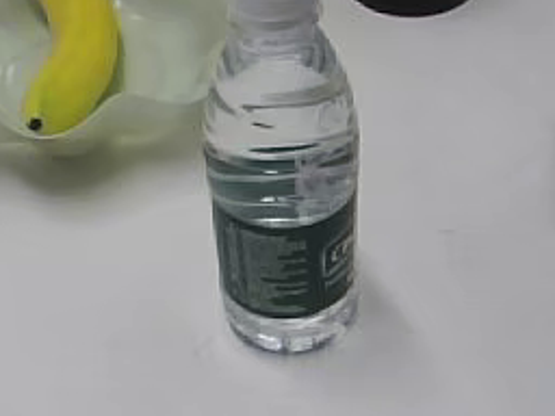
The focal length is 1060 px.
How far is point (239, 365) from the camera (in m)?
0.449
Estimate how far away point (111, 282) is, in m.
0.486
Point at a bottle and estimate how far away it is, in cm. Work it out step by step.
Position in the image: (282, 115)
Edge pixels: (204, 147), (356, 147)
Apparent span = 356 - 204 = 152 px
True span ≈ 5.5 cm
Depth = focal length × true span / apparent span = 1060 × 5.5 / 152 = 38.4 cm
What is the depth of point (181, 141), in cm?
55.3
